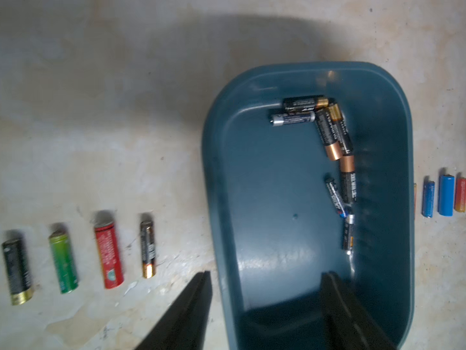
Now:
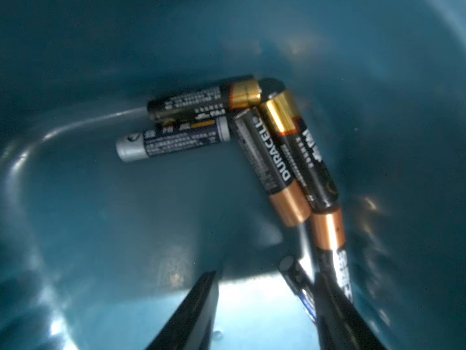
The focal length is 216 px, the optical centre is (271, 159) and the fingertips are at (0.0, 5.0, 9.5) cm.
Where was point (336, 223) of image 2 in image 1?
[351, 160]
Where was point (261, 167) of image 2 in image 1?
[326, 132]
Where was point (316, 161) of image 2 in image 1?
[346, 132]
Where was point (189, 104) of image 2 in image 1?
[302, 104]
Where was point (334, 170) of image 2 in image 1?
[352, 137]
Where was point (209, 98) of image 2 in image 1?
[309, 102]
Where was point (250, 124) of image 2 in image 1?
[324, 114]
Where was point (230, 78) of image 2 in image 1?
[316, 95]
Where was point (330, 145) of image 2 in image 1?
[351, 126]
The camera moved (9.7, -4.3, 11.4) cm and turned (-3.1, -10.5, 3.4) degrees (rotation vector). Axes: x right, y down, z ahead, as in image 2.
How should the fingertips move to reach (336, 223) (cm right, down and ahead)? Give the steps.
In image 1: (351, 160)
Lens distortion: small
Without the rotation = (351, 160) rotated by (3.1, 10.5, -3.4) degrees = (400, 141)
Disparity in y = 141 − 223 = -82 px
Pixels from centre = 141 − 159 = -18 px
Depth = (focal length × move down − pixels from centre × move ahead) ÷ disparity = (216 × (-4.3) − (-18) × 11.4) ÷ (-82) = (-928.8 − (-205.2)) ÷ (-82) = -723.6 ÷ (-82) = 8.8 cm
Right of the camera ≈ 2.6 cm
Down from the camera ≈ 2.4 cm
From the fingertips = (right, down, depth) − fingertips = (2.6, 2.4, 8.8) − (0.0, 5.0, 9.5) = (2.6, -2.6, -0.7) cm
Between the fingers? no
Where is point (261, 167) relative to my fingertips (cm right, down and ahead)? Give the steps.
In image 1: (326, 132)
Lens distortion: small
Without the rotation = (326, 132) rotated by (3.1, 10.5, -3.4) degrees = (369, 113)
Disparity in x = 369 − 261 = 108 px
Pixels from centre = 369 − 271 = 98 px
Depth = (focal length × move right − pixels from centre × move ahead) ÷ disparity = (216 × 9.7 − 98 × 11.4) ÷ 108 = (2095.2 − 1117.2) ÷ 108 = 978 ÷ 108 = 9.1 cm
Right of the camera = (x − centre x) × depth ÷ focal length = (261 − 271) × 9.1 ÷ 216 = -0.4 cm
Down from the camera = (y − centre y) × depth ÷ focal length = (167 − 159) × 9.1 ÷ 216 = 0.3 cm
From the fingertips = (right, down, depth) − fingertips = (-0.4, 0.3, 9.1) − (0.0, 5.0, 9.5) = (-0.4, -4.7, -0.4) cm
Between the fingers? no
